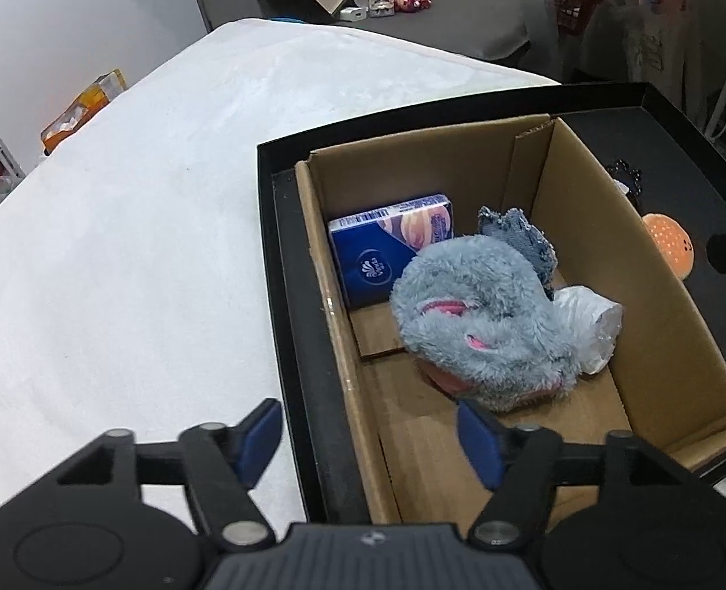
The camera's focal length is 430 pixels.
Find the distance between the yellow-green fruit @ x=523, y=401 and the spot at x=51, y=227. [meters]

I don't see the yellow-green fruit anywhere in the frame.

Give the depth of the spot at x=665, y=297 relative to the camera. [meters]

~0.165 meters.

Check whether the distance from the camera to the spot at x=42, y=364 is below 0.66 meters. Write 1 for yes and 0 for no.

1

